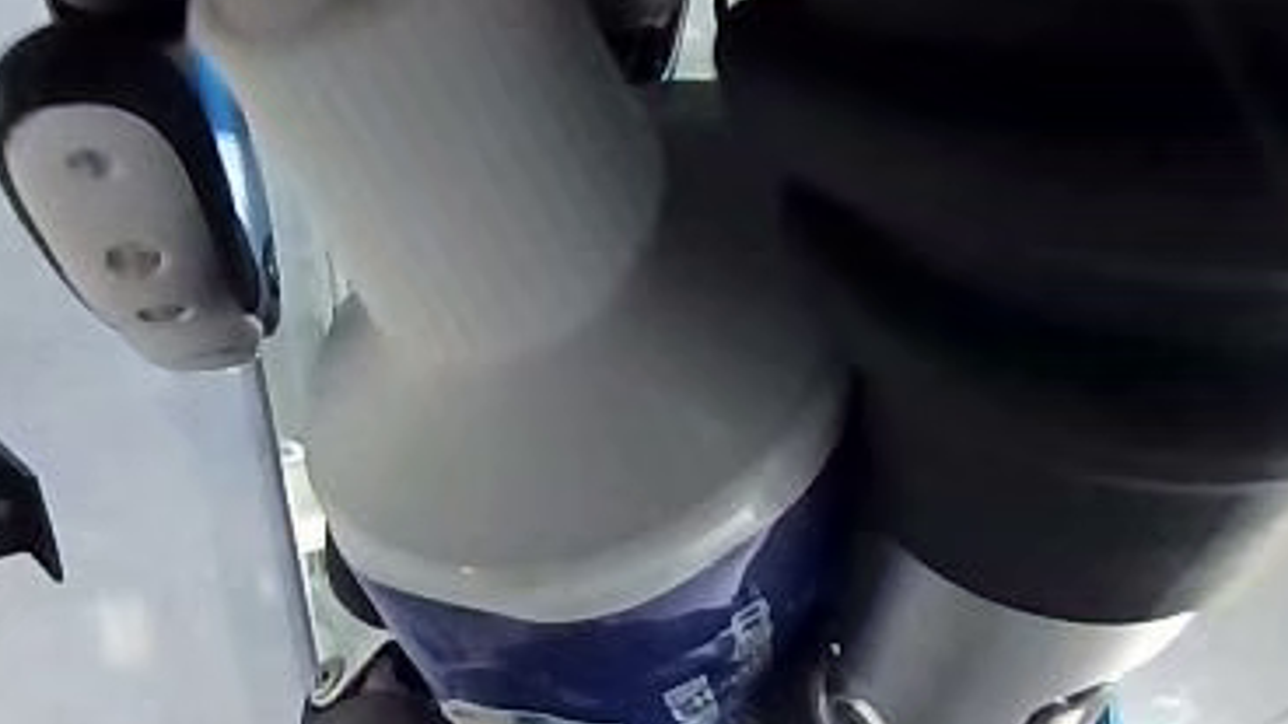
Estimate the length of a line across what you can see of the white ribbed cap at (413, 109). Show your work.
Actual span ≈ 2.3 cm
Opposite edges: (296, 180), (584, 7)
Span in the image = sqrt((584 - 296)^2 + (180 - 7)^2) = 336 px
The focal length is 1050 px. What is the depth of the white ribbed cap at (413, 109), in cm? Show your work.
Depth = focal length * actual span / span in the image = 1050 * 2.3 / 336 = 7.2 cm
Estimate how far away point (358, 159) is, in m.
0.07
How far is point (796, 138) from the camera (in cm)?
6.1
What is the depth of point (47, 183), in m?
0.10
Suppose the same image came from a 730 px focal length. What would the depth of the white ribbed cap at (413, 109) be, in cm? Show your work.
Depth = focal length * actual span / span in the image = 730 * 2.3 / 336 = 5.0 cm
